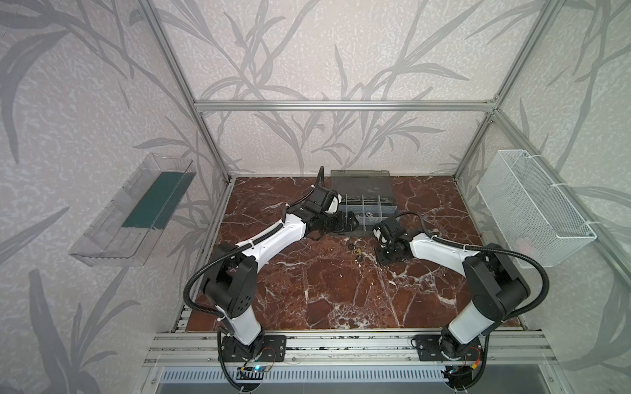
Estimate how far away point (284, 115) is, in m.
1.024
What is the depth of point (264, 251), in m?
0.505
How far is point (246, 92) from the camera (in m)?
0.945
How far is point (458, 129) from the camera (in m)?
1.083
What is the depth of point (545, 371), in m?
0.717
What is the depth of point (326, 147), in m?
1.158
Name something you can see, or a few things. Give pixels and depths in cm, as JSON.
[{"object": "aluminium frame post", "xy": [472, 146], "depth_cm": 111.4}, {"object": "aluminium back crossbar", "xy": [472, 106], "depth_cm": 96.9}, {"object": "white wire mesh basket", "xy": [548, 235], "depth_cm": 61.4}]
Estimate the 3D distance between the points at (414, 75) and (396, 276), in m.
0.756
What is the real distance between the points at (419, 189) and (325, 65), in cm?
70.9
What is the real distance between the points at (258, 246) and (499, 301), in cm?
48.3
